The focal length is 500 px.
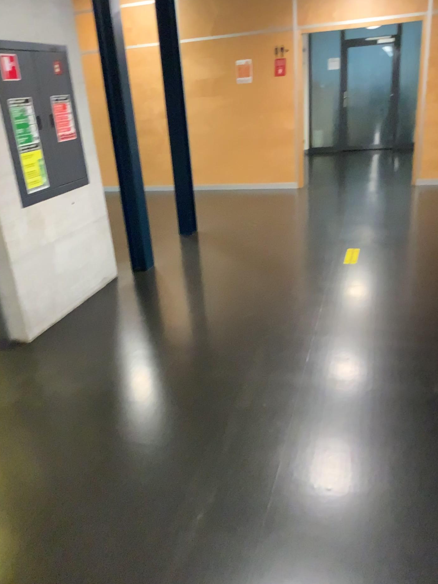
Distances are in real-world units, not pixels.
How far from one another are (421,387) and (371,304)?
98cm

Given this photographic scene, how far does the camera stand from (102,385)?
8.91 ft

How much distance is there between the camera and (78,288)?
12.5 ft

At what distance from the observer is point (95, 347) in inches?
124

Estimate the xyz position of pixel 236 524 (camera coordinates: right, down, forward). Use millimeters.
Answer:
(64, 826, 1785)

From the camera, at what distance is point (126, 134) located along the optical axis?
4102mm

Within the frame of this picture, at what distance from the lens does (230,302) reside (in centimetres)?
360

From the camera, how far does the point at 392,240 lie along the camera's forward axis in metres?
4.57

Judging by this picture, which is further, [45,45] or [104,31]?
[104,31]

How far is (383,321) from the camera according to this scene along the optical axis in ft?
10.3

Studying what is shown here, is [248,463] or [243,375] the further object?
[243,375]

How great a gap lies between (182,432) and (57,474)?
0.56m

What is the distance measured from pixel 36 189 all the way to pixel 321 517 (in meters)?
2.60

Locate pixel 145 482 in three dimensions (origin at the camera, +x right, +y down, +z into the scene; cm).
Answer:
(-30, 76, 201)

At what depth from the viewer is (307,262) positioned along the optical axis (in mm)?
4230

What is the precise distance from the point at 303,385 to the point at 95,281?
2116 millimetres

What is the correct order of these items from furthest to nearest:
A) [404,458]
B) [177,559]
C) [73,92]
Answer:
[73,92] > [404,458] > [177,559]

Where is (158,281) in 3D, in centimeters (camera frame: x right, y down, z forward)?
(-49, -9, 410)

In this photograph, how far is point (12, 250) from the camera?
9.99 ft

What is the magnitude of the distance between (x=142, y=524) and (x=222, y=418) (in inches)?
26.3

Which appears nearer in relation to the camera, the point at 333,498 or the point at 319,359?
the point at 333,498

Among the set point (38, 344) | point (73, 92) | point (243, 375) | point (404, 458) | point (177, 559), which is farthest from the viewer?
point (73, 92)

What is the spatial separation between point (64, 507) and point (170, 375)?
3.17 feet
